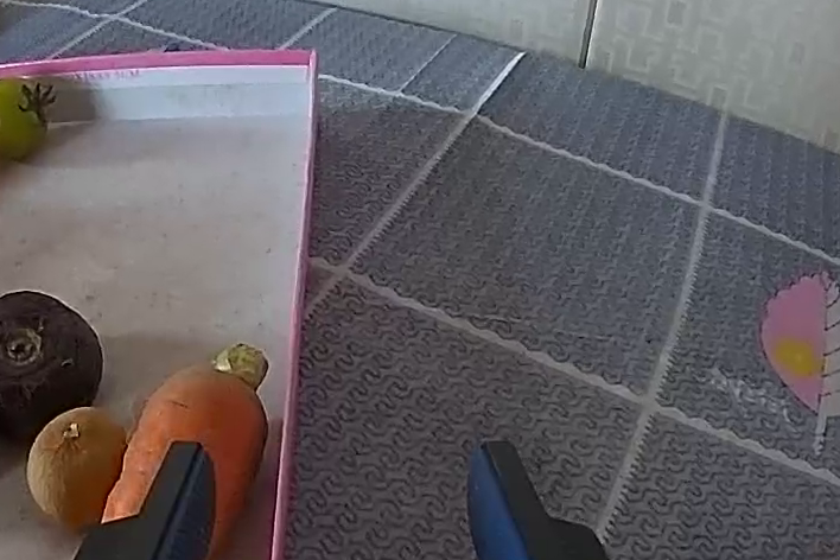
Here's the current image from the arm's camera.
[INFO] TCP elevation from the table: 4.8 cm.
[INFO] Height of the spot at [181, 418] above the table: 3.0 cm.
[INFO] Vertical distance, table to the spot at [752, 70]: 2.1 cm.
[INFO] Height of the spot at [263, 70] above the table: 2.4 cm.
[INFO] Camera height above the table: 16.5 cm.
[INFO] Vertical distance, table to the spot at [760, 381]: 0.0 cm.
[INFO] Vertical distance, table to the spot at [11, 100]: 2.8 cm.
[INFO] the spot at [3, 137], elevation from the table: 1.7 cm.
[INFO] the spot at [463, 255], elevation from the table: 0.0 cm.
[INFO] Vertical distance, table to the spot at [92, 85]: 1.8 cm.
